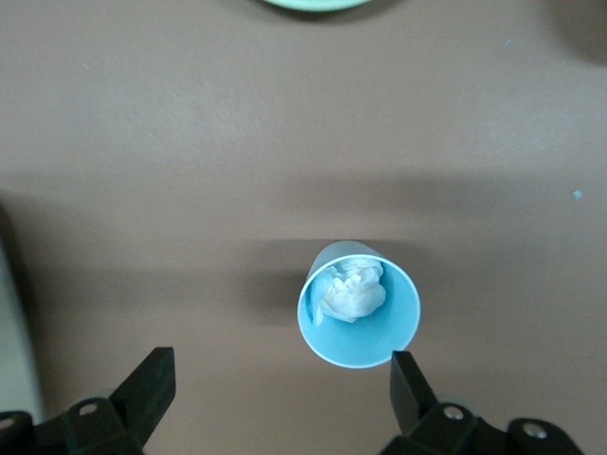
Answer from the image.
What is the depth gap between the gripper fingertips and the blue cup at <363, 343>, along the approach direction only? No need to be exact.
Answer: 0.10 metres.
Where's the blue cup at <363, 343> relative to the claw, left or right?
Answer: Right.
